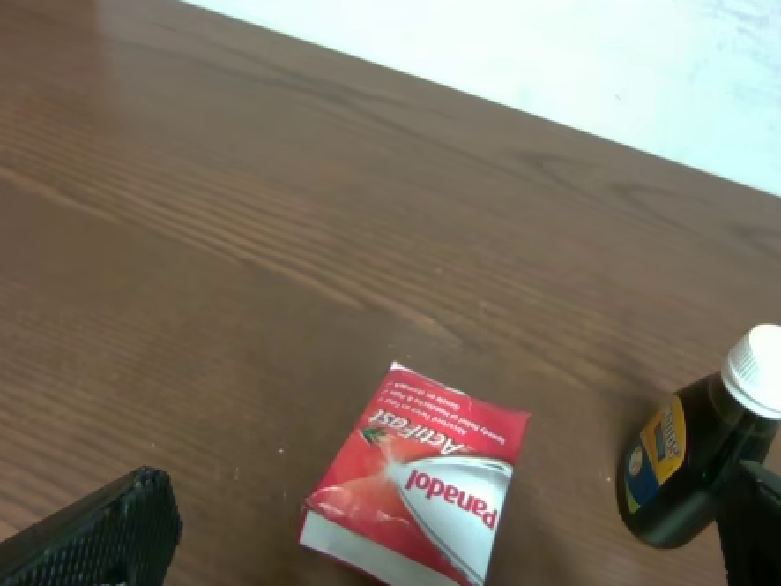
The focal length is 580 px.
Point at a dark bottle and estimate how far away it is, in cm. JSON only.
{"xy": [714, 426], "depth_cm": 22.1}
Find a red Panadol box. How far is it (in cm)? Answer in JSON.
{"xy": [404, 505], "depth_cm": 21.7}
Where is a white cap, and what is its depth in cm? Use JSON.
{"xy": [773, 373], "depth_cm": 20.3}
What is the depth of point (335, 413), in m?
0.280
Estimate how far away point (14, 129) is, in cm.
39.2
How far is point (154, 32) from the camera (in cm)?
55.4
